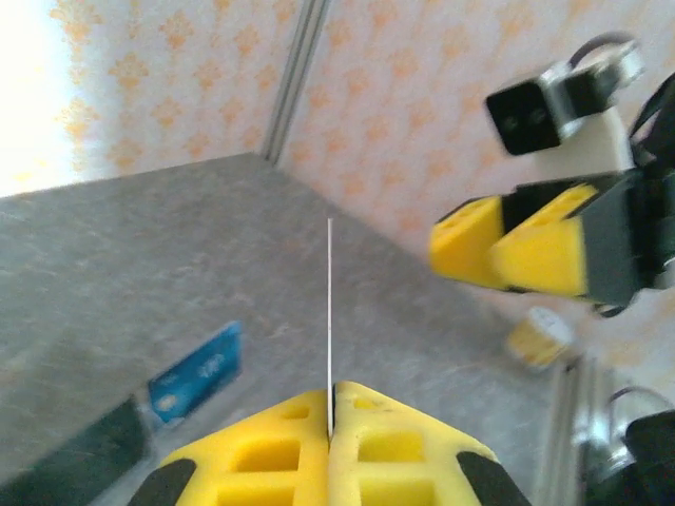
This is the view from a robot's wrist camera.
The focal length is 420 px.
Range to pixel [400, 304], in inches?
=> Around 25.2 inches
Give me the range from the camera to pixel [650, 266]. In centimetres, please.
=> Around 20.2 centimetres
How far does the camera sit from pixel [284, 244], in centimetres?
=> Around 66.2 centimetres
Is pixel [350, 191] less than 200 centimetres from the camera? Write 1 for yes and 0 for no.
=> 1
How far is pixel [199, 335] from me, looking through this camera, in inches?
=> Around 18.1 inches
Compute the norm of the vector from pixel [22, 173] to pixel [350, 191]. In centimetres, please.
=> Around 55.7 centimetres
